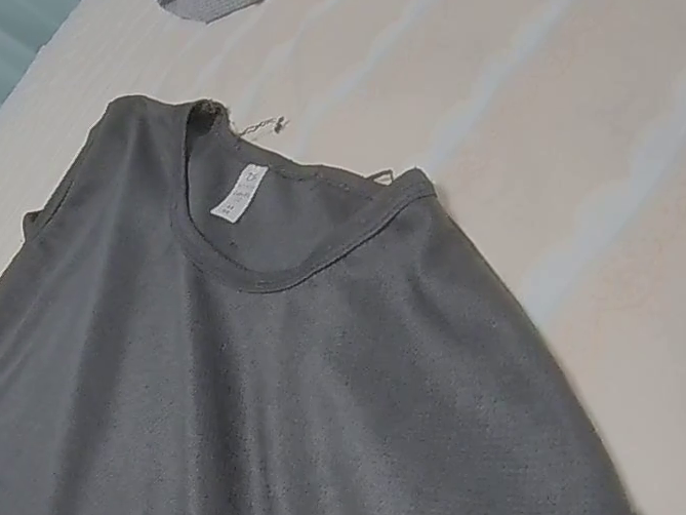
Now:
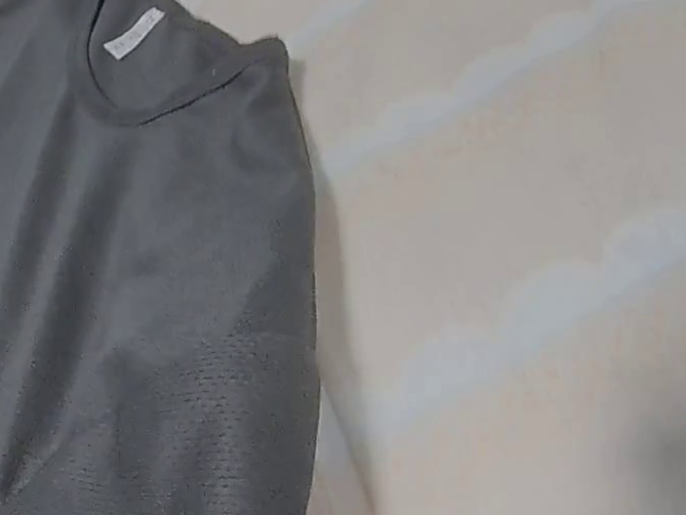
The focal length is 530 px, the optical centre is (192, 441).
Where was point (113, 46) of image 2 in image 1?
[221, 211]
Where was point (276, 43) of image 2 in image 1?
[417, 175]
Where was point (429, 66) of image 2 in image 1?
[592, 157]
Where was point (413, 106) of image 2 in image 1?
[600, 203]
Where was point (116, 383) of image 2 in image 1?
out of view
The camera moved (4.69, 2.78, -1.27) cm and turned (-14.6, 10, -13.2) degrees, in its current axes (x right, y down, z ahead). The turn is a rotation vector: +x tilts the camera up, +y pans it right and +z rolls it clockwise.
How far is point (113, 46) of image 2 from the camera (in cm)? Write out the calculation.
Match in image 1: (221, 211)
Lens distortion: too large to triangulate
Depth ≈ 22.4 cm
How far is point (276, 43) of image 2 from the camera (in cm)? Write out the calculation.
Match in image 1: (417, 175)
Lens distortion: too large to triangulate
Depth ≈ 17.0 cm
